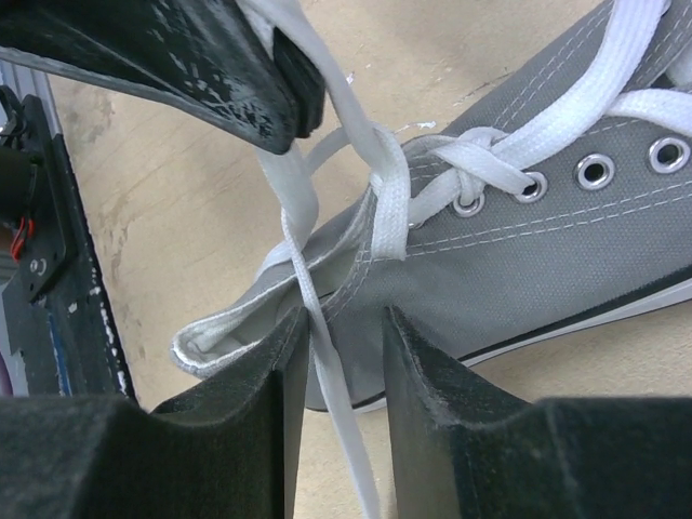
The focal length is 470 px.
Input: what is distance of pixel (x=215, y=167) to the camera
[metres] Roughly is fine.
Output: I'd estimate 0.28 m.
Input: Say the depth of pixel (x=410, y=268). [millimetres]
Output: 136 mm or so.
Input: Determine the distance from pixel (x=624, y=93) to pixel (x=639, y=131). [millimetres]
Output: That's roughly 10 mm.
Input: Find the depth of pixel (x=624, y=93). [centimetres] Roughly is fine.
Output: It's 12 cm away.
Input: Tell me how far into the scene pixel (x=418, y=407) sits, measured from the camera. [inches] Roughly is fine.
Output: That's 3 in.
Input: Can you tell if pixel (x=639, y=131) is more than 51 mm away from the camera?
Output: yep
